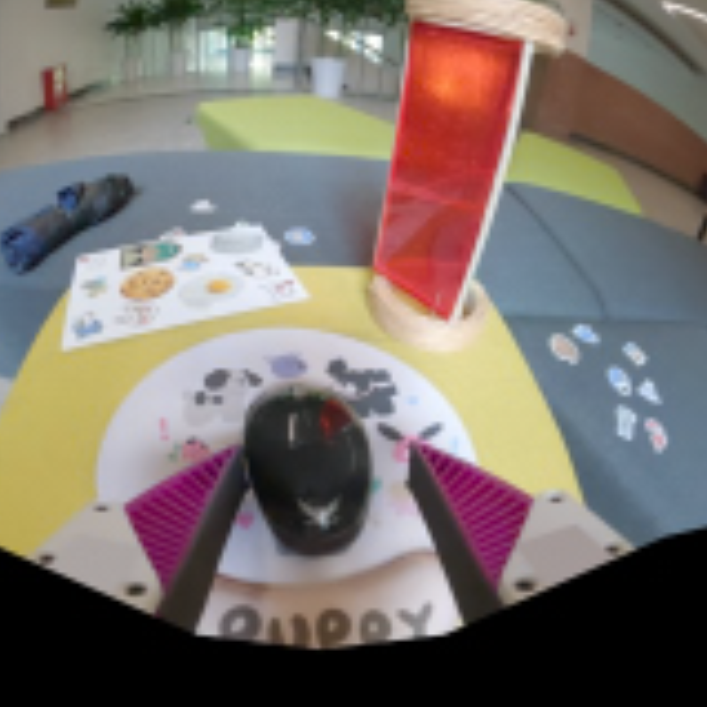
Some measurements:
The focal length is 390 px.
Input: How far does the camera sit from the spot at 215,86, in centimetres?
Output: ~353.3 centimetres
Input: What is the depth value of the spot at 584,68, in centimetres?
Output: ~309.8 centimetres
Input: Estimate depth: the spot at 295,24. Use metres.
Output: ~3.468 metres
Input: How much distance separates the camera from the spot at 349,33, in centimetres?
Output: ~330.2 centimetres
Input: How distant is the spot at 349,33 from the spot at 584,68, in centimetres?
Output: ~297.4 centimetres
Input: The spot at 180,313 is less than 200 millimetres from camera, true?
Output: Nope
